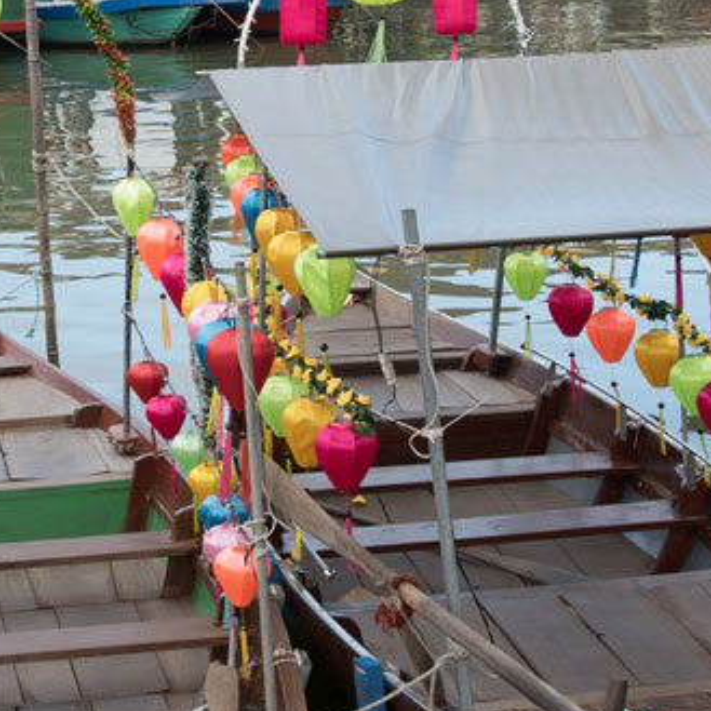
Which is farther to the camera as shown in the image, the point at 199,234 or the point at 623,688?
the point at 199,234

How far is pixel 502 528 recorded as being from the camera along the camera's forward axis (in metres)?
7.73

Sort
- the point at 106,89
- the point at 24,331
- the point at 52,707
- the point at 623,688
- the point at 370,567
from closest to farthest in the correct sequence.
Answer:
the point at 623,688
the point at 370,567
the point at 52,707
the point at 24,331
the point at 106,89

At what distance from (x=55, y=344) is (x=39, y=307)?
3.05 m

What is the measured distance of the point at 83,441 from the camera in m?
8.71

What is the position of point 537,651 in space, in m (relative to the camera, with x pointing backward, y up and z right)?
(-6.99, -1.16, 0.71)

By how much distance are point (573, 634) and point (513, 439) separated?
2.21 metres

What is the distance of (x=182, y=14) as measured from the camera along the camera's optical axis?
96.4ft

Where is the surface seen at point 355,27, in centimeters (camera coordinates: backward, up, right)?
(-3213, 608, 0)

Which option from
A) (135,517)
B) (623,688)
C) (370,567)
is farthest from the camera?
(135,517)

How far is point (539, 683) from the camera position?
496cm

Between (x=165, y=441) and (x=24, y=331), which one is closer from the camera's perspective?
(x=165, y=441)

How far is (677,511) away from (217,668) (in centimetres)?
261

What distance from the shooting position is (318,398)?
6696mm

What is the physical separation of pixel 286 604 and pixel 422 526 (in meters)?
0.72

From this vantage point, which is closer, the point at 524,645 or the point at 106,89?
the point at 524,645

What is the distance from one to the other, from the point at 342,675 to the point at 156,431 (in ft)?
5.27

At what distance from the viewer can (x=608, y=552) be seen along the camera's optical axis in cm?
824

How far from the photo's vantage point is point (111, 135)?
22660 millimetres

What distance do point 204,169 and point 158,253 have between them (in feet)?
2.04

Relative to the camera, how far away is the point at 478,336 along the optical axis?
34.0ft

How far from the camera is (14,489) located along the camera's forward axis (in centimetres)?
802

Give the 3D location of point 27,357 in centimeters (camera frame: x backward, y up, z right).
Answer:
(-1002, -1, -189)
